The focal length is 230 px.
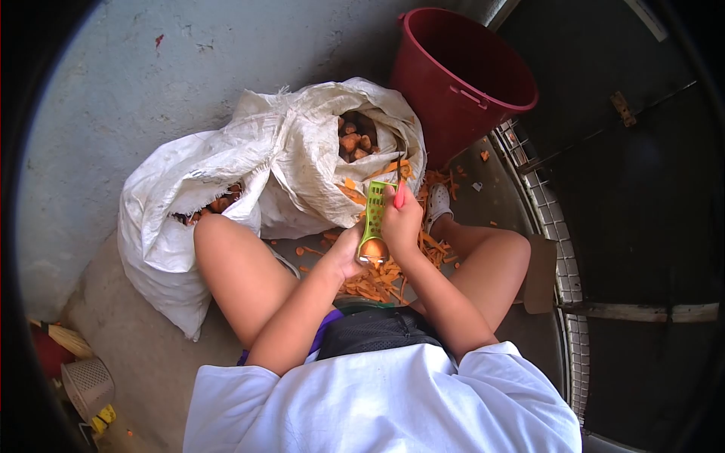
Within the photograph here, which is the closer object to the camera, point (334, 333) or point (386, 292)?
point (334, 333)

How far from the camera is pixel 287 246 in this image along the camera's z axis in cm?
78.2

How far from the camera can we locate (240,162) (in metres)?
0.441

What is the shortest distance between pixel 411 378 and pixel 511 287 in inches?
11.48

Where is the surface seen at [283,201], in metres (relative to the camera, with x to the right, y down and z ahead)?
(-0.240, -0.084, 0.593)

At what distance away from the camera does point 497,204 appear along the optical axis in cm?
97.2

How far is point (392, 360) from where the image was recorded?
0.862 feet

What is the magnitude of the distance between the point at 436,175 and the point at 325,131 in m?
0.550

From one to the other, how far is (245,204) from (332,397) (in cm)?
41.2

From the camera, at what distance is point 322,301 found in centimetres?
33.8

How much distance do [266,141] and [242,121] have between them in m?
0.107

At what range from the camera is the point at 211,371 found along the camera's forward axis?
21.9 centimetres

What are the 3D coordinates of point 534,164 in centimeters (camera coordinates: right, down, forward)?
(75.4, -32.1, 85.7)

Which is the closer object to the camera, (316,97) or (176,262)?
(176,262)

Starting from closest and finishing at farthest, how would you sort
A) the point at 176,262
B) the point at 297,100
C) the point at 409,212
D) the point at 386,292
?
1. the point at 409,212
2. the point at 176,262
3. the point at 297,100
4. the point at 386,292

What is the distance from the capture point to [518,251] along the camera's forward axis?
411mm

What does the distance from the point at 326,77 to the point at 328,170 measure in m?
0.578

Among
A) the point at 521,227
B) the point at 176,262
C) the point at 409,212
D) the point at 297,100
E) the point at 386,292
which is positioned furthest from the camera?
the point at 521,227

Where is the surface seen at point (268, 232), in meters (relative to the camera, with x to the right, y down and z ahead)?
(-0.319, -0.002, 0.668)

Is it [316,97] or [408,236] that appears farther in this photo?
[316,97]

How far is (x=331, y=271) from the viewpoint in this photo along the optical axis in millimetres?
345

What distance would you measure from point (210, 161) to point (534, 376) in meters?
0.693

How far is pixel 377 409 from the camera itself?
7.63 inches
